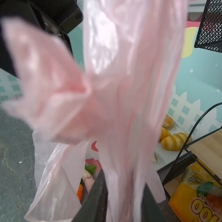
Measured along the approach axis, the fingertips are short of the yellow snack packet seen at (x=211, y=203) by 7.7 centimetres.
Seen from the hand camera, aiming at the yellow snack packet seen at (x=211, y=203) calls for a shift down.
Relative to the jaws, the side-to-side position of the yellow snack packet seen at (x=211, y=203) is 18.4 centimetres to the right.
